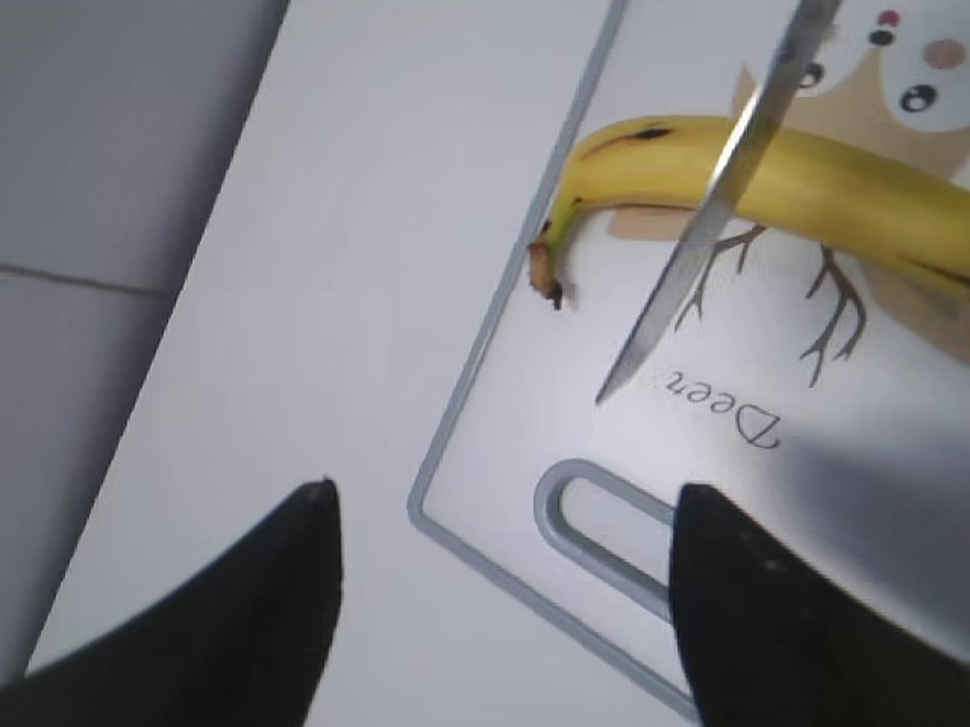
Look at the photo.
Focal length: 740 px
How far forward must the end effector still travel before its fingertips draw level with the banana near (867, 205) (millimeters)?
about 143mm
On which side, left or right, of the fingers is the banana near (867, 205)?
right
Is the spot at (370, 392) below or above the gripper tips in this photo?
above
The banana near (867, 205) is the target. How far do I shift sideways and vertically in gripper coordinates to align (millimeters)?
right: 120mm, up: 28mm
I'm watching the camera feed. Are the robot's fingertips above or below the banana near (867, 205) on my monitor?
below
